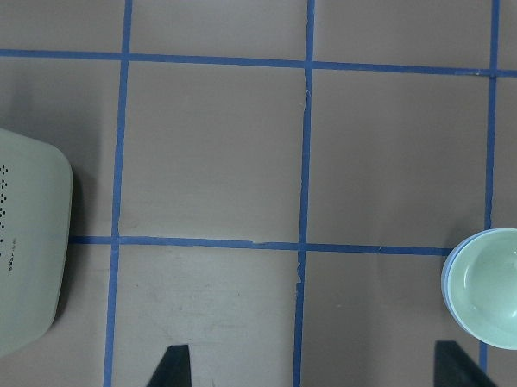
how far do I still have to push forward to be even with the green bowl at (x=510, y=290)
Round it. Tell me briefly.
Still 34 cm.
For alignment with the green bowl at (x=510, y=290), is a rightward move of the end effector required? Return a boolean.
true
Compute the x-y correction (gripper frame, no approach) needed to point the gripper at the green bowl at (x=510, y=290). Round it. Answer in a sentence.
Move the gripper 28 cm to the right and 8 cm down.
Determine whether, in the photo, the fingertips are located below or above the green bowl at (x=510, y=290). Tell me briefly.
The fingertips appear below the green bowl at (x=510, y=290) in the photo.
